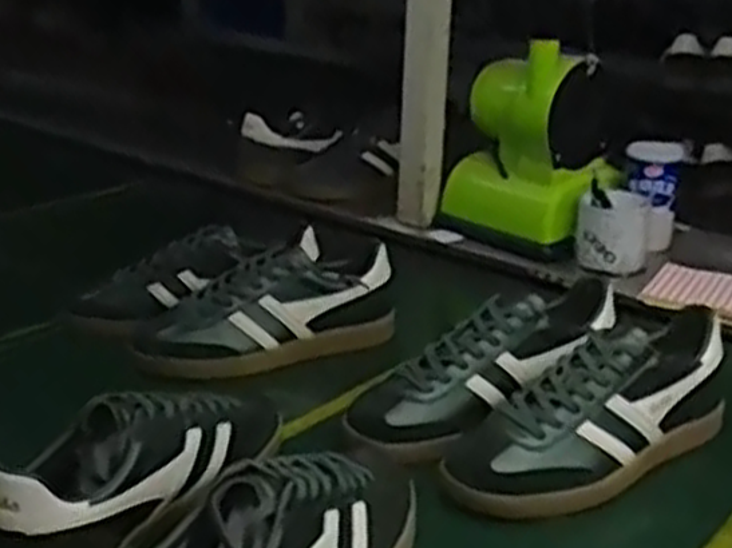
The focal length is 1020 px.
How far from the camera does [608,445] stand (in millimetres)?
791

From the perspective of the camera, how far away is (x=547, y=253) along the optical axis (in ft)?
3.90

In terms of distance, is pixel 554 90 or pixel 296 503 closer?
pixel 296 503

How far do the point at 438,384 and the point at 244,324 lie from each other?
0.23 meters

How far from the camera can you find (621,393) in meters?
0.80

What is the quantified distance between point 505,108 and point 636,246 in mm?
230

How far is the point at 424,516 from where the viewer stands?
2.563 ft

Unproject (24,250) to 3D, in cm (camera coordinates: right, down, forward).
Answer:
(-48.5, -3.3, 146.0)

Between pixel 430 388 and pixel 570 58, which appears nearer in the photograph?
pixel 430 388

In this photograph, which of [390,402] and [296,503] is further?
[390,402]

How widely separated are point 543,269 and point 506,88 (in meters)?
0.23

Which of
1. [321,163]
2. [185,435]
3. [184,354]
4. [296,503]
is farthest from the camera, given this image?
[321,163]

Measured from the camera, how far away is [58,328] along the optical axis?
1.04 metres

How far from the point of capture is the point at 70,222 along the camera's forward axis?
1497mm

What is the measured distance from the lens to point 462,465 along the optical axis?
769 millimetres

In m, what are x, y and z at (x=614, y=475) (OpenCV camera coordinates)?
(0.195, 0.158, 0.795)

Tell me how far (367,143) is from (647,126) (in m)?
0.74

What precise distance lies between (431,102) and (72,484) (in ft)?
2.33

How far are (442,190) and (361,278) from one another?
1.069 ft

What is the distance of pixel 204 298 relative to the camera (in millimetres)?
981

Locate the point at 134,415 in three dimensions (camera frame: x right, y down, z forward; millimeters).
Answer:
(-157, 96, 696)

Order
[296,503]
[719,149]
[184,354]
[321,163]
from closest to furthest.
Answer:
[296,503] < [184,354] < [321,163] < [719,149]

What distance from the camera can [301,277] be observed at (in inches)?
39.22
